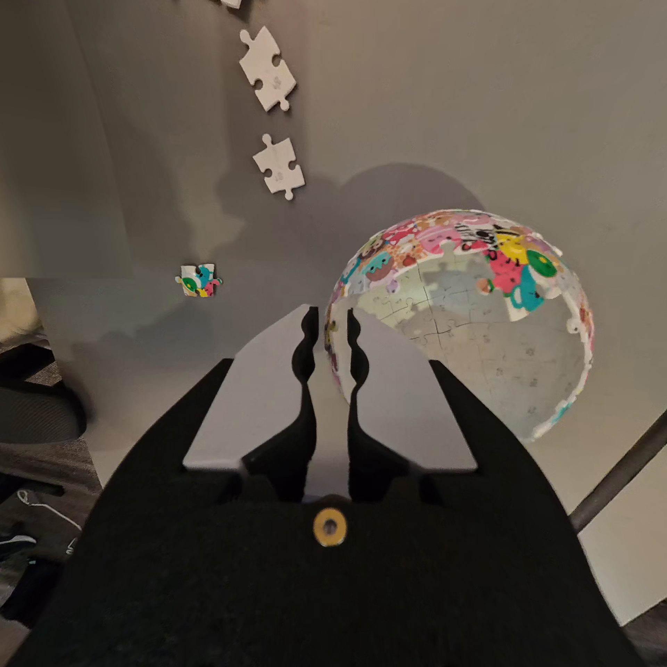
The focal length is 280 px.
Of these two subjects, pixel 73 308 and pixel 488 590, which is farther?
pixel 73 308

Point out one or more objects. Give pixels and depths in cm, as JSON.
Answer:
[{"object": "puzzle ball", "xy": [469, 306], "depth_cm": 10.6}, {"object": "table", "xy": [269, 68], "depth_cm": 16.8}]

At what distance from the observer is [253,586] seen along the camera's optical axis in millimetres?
42

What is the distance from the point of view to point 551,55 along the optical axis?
15.3 cm

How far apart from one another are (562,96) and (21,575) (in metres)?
3.905

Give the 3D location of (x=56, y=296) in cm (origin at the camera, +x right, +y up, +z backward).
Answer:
(-25.9, 3.4, -26.1)

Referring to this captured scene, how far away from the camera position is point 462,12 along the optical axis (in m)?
0.150

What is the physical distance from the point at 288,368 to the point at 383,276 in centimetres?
5.4

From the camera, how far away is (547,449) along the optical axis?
0.897 feet

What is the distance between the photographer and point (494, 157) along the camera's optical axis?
0.578ft

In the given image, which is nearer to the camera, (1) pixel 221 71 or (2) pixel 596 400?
(1) pixel 221 71

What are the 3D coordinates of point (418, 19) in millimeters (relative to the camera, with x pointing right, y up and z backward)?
(46, 171, -153)

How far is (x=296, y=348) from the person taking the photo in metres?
0.098

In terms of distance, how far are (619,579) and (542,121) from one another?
52.5 centimetres

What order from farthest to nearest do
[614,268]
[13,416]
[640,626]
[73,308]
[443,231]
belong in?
[640,626] > [13,416] > [73,308] > [614,268] > [443,231]

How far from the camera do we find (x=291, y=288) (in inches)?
9.11

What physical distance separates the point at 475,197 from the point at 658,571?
1.627ft

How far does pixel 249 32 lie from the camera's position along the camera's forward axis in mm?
163
